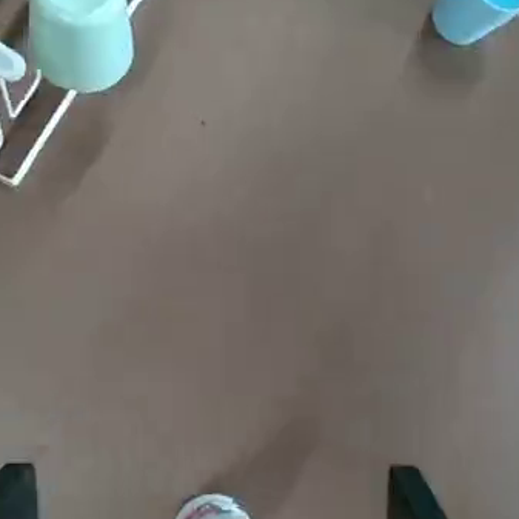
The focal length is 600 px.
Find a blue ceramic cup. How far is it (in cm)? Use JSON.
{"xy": [80, 34], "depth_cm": 38.0}
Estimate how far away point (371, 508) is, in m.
0.54
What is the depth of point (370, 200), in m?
0.57
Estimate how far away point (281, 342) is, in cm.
53.6
